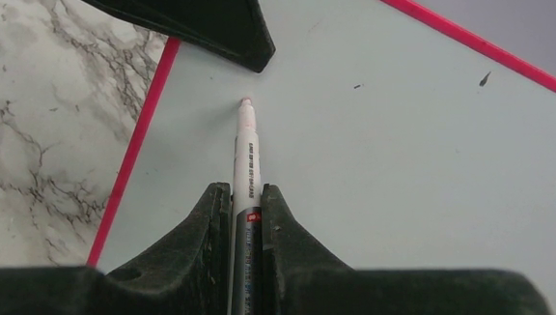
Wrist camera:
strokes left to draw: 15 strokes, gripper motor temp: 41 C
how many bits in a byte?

8 bits

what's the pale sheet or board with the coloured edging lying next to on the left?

a marbled surface with grey veins

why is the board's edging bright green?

It isn't green, the edging is pinkish red.

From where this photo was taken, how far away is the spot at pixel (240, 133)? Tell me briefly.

Around 169mm.

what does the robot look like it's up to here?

It seems to be using a pen-like marker on a pale board or sheet.

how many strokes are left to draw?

15 strokes

